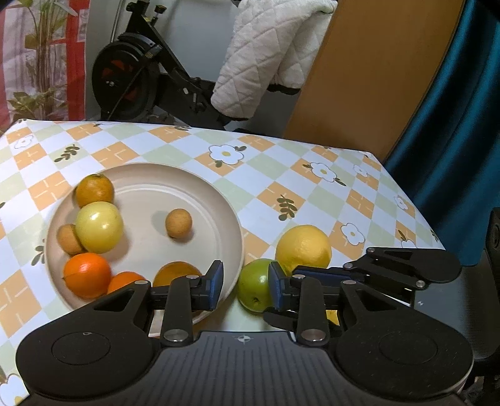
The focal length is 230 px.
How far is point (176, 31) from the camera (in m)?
0.963
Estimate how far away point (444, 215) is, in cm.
45.1
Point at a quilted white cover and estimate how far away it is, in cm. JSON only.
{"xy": [277, 40], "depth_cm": 55.2}
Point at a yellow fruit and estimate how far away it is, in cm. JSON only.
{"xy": [304, 244], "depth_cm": 21.0}
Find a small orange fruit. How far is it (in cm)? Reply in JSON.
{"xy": [87, 272], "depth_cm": 14.7}
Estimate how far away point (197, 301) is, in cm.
10.4
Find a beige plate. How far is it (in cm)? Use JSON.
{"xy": [148, 190], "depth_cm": 25.7}
